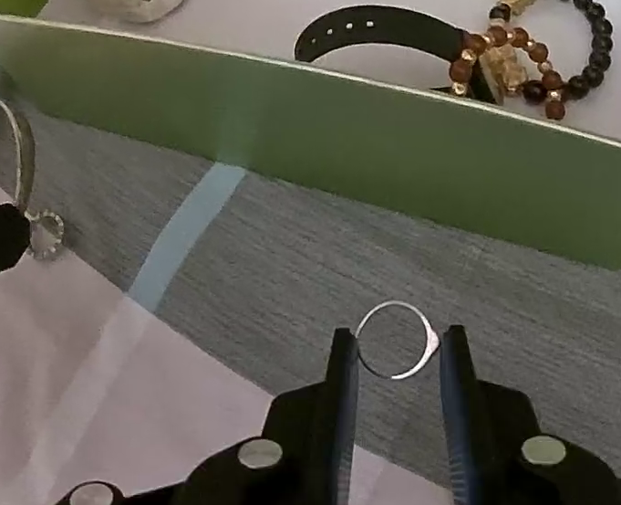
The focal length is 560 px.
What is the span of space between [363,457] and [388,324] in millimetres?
45

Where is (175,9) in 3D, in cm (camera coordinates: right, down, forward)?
(-7.2, -12.0, 26.2)

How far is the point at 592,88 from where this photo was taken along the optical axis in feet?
0.676

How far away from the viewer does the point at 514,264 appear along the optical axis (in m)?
0.187

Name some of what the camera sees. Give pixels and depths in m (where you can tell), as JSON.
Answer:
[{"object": "green box", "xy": [367, 159], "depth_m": 0.174}, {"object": "black strap", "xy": [375, 36], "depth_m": 0.173}, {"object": "small silver ring", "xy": [408, 366]}, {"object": "small sparkly round ring", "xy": [49, 237]}]

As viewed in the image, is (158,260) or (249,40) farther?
(249,40)

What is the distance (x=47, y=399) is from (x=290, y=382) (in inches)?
3.81

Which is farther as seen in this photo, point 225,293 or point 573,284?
point 225,293

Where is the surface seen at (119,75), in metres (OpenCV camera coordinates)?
(-0.068, -0.060, 0.183)

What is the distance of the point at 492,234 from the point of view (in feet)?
0.620

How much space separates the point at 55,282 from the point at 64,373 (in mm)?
38

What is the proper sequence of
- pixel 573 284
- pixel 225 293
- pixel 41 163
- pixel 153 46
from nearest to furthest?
pixel 153 46 < pixel 573 284 < pixel 225 293 < pixel 41 163

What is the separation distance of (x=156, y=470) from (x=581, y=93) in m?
0.216

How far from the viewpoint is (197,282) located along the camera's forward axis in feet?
0.670

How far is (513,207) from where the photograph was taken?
16.7cm

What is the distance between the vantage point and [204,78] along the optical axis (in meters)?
0.165

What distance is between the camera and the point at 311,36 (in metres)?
0.182

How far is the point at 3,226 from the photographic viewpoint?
0.137 m
